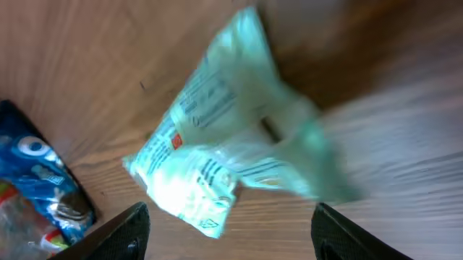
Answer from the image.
### So is the blue packet near (34, 170) left of the fingers, or right of them?
left

### How far is the blue packet near (34, 170) beyond where the jaws currently end, along the gripper axis, in m? Just the number.
0.136

